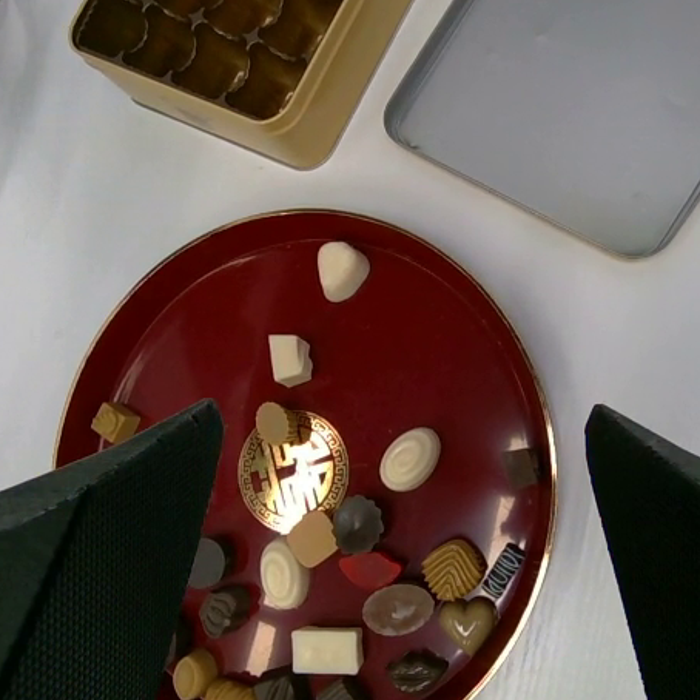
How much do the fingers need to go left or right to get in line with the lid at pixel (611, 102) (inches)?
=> My estimate is 4.5 inches right.
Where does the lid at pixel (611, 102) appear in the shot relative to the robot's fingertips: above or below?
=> The lid at pixel (611, 102) appears above the robot's fingertips in the shot.
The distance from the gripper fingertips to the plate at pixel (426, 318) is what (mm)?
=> Looks like 199 millimeters.
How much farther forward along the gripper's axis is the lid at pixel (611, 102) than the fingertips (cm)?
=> About 24.5 centimeters along the axis.
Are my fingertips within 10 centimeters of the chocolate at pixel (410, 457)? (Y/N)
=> N
